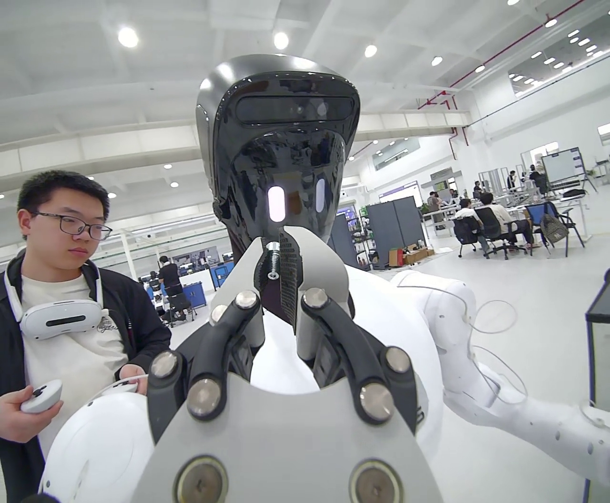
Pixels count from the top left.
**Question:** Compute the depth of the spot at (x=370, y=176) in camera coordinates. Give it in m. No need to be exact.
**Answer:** That's 6.35 m.

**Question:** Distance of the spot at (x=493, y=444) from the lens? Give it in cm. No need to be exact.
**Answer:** The camera is 101 cm from the spot at (x=493, y=444).

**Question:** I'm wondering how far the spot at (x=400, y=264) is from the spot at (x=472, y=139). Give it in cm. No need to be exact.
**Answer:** It's about 484 cm.

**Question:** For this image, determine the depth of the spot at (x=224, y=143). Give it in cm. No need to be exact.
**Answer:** Roughly 19 cm.

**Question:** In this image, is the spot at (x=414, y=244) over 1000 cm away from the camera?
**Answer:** No

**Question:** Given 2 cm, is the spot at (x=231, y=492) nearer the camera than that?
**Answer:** No

